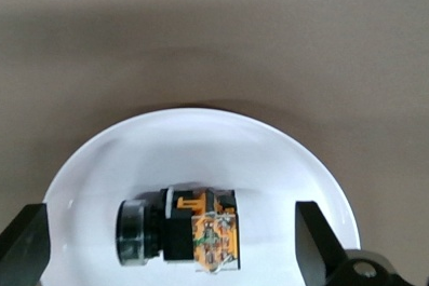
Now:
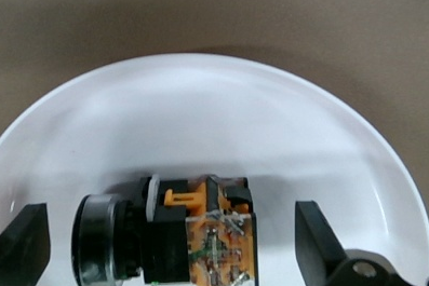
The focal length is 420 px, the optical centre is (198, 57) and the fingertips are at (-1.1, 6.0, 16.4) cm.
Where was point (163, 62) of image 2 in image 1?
[179, 112]
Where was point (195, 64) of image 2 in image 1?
[200, 113]
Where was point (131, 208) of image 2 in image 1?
[155, 210]
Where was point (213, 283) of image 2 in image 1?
[209, 261]
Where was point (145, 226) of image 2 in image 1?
[164, 222]
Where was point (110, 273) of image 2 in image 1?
[141, 253]
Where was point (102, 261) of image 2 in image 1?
[135, 245]
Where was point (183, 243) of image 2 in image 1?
[189, 233]
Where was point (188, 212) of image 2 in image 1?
[193, 212]
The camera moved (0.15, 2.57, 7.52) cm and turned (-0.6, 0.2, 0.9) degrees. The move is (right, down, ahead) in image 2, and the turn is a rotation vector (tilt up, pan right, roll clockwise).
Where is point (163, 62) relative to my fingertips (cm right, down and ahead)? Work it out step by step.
Match in image 1: (179, 112)
Lens distortion: small
Without the rotation = (179, 112) rotated by (0.6, -0.2, -0.9) degrees = (178, 108)
Parallax in y = 108 - 62 = 46 px
Pixels from centre = 108 - 57 = 51 px
Depth = (focal length · move down - pixels from centre · move ahead) / parallax = (420 · 2.57 - 51 · 7.52) / 46 = (1079.4 - 383.52) / 46 = 695.88 / 46 = 15.1 cm
Right of the camera = (x - centre x) · depth / focal length = (163 - 198) · 15.1 / 420 = -1.3 cm
Down from the camera = (y - centre y) · depth / focal length = (62 - 57) · 15.1 / 420 = 0.2 cm
From the fingertips = (right, down, depth) - fingertips = (-1.3, 0.2, 15.1) - (-1.1, 6.0, 16.4) = (-0.2, -5.8, -1.3) cm
Would the fingertips close on that exact spot? no
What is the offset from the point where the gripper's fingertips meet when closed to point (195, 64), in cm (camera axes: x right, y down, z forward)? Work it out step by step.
Match in image 1: (200, 113)
Lens distortion: small
Without the rotation = (200, 113) rotated by (0.6, -0.2, -0.9) degrees = (199, 109)
Parallax in y = 109 - 64 = 45 px
Pixels from centre = 109 - 57 = 52 px
Depth = (focal length · move down - pixels from centre · move ahead) / parallax = (420 · 2.57 - 52 · 7.52) / 45 = (1079.4 - 391.04) / 45 = 688.36 / 45 = 15.3 cm
Right of the camera = (x - centre x) · depth / focal length = (195 - 198) · 15.3 / 420 = -0.1 cm
Down from the camera = (y - centre y) · depth / focal length = (64 - 57) · 15.3 / 420 = 0.3 cm
From the fingertips = (right, down, depth) - fingertips = (-0.1, 0.3, 15.3) - (-1.1, 6.0, 16.4) = (1.0, -5.7, -1.1) cm
Would the fingertips close on that exact spot? no
